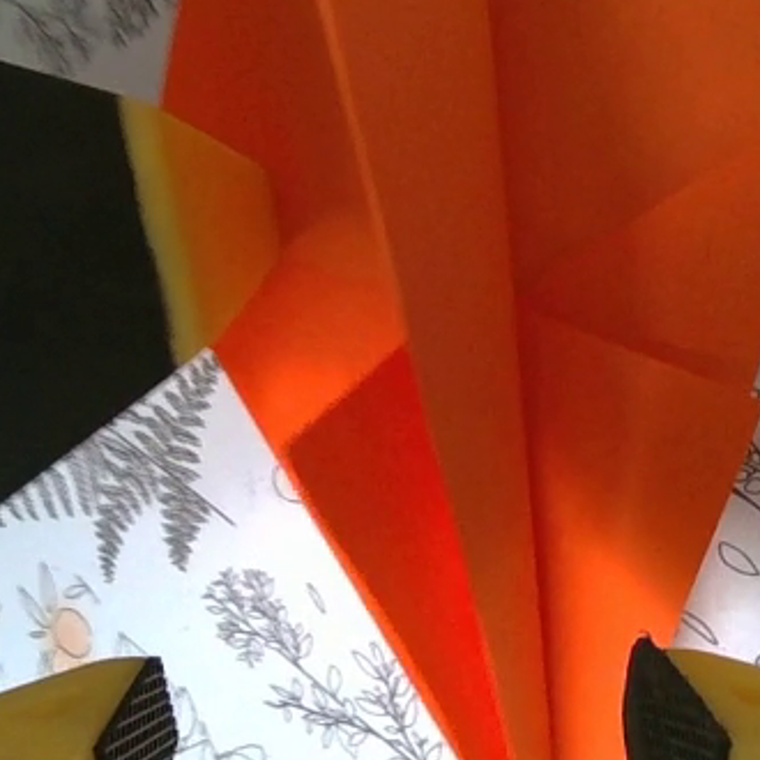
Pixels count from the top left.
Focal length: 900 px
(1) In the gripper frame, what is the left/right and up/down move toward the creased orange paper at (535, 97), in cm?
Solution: Right: 2.1cm / up: 4.9cm.
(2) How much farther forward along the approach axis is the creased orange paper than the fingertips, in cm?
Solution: About 6.9cm.
